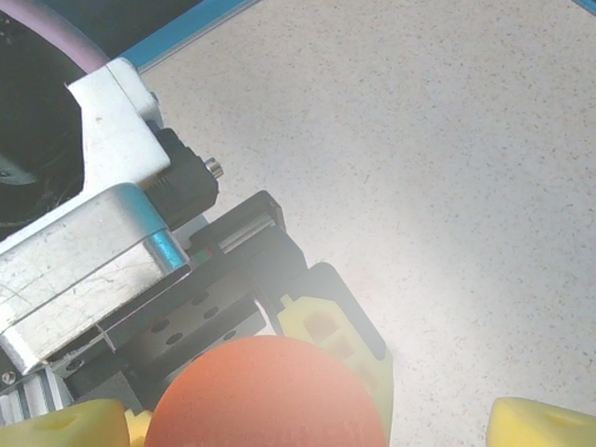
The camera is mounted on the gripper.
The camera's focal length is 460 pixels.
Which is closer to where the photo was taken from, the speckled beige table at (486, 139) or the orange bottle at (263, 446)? the orange bottle
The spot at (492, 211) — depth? about 456 millimetres
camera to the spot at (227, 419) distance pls about 90 millimetres
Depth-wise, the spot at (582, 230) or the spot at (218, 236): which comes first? the spot at (218, 236)
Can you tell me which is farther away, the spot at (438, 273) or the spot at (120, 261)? the spot at (438, 273)
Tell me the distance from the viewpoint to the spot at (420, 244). about 459 millimetres
